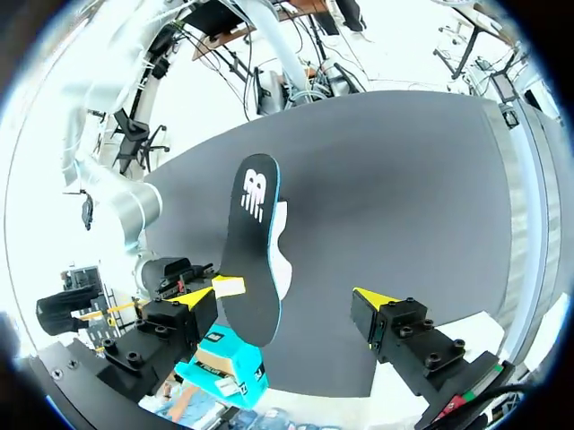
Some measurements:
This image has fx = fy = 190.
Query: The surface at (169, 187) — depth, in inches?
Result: About 26.9 inches from the camera.
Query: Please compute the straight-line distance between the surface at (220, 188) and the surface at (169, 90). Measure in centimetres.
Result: 271.0 centimetres or so.
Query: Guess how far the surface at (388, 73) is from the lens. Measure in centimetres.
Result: The camera is 98.3 centimetres from the surface at (388, 73).
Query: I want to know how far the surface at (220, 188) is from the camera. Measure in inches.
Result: Depth: 22.7 inches.
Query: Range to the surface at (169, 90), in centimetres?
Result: 192.6 centimetres, roughly.
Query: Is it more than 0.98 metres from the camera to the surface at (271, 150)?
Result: nope
